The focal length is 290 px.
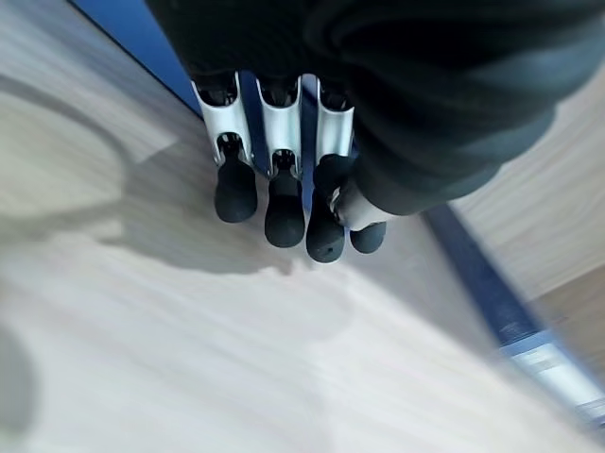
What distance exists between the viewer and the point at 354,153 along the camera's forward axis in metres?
0.126

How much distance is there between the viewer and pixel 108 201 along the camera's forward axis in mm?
89

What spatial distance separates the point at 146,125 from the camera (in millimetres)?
120

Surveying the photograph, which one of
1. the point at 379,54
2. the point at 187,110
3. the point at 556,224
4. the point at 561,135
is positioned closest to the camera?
the point at 379,54

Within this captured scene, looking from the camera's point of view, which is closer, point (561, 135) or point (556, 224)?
point (561, 135)

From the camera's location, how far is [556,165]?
38.7cm

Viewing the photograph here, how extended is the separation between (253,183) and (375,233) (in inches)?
2.12

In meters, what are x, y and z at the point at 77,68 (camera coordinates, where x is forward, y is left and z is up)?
(0.113, 0.089, 0.067)

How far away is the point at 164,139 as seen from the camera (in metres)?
0.123

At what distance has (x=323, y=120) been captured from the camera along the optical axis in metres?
0.111

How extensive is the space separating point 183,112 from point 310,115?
62 millimetres

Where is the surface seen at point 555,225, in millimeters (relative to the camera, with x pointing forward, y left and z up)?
(439, -365, 27)

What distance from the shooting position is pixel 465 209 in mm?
432

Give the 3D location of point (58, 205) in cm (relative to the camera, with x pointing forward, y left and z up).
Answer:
(7.9, 6.7, 1.0)

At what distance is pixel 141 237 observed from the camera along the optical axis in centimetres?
9.0

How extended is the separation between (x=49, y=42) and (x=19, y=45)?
0.013m

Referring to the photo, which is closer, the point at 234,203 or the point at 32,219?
the point at 32,219

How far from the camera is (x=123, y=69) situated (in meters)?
0.133

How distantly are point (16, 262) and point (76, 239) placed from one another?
13 mm

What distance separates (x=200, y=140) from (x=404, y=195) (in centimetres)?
10.7

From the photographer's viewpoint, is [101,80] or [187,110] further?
[187,110]

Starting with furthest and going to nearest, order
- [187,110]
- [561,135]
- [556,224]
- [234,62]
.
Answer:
[556,224] > [561,135] > [187,110] > [234,62]
